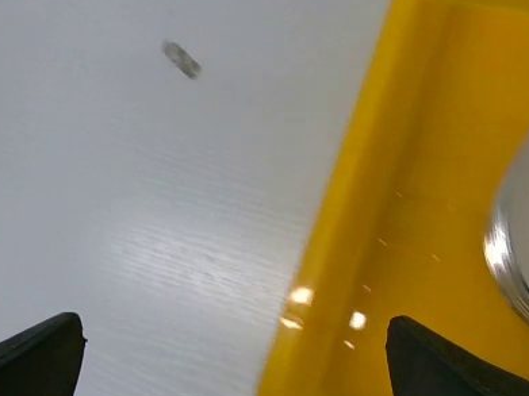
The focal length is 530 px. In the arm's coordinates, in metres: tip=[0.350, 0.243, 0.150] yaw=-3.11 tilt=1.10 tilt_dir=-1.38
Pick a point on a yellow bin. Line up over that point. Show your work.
Yellow bin: pixel (491, 16)
Going straight down, the gripper lands at: (290, 339)
Error right in the image ~ 0.094 m
Error up in the image ~ 0.164 m
Image right, in the arm's axes = (cos(yaw), sin(yaw)) = (cos(-3.11), sin(-3.11)) = (-1.000, -0.032)
Image up, in the arm's axes = (-sin(yaw), cos(yaw)) = (0.032, -1.000)
Move = error right * image right + error up * image up = 0.094 * (-1.000, -0.032) + 0.164 * (0.032, -1.000) = (-0.089, -0.167) m
New position = tip + move = (0.350, 0.243) + (-0.089, -0.167) = (0.261, 0.076) m
Length of the move = sqrt((-0.089)**2 + (-0.167)**2) = 0.189 m
Already lined up (within 0.02 m)? 0.189 >= 0.02, so no
